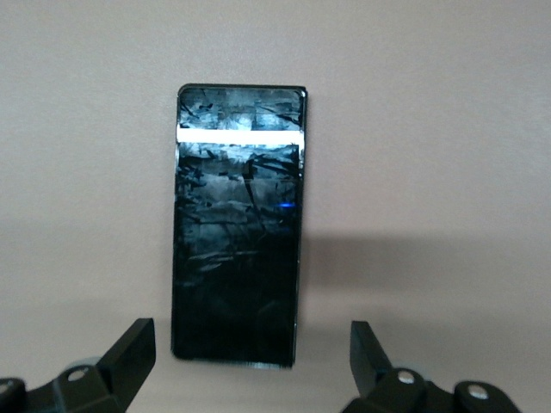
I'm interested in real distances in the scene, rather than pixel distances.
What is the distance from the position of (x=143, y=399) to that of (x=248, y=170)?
0.16m

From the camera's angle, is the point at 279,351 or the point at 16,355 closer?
the point at 279,351

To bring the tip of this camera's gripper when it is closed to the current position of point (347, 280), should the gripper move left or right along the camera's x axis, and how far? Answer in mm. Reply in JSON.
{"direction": "right", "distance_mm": 52}

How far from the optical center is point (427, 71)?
188 millimetres

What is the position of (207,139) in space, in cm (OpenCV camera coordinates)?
(-3.8, -3.7, 18.0)

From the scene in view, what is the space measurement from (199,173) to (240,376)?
126 mm

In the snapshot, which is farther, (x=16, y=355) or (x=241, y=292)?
(x=16, y=355)

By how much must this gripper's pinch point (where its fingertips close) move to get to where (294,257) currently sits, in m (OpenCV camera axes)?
(0.020, -0.032, 0.019)

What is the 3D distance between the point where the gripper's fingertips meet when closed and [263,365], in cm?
3.6

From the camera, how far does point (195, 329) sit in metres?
0.19

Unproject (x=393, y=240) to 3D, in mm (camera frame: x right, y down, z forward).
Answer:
(68, 19, 195)

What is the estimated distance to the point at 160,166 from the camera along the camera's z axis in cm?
19.6

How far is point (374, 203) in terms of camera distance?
193mm

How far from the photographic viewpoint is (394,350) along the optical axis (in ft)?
0.65

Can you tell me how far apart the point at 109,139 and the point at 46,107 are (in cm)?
4.2

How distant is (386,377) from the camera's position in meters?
0.11

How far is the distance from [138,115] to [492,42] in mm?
206

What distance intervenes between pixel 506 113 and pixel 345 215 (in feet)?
0.35

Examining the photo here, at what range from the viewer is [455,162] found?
0.19 m

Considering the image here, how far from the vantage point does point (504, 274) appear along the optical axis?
0.19 metres

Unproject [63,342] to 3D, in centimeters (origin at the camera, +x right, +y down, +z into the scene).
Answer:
(-13.3, 8.3, 20.5)

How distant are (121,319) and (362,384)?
148 mm

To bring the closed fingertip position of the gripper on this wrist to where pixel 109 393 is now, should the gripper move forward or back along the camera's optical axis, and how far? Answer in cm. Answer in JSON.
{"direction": "back", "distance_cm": 6.3}

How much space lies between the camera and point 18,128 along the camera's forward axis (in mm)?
197
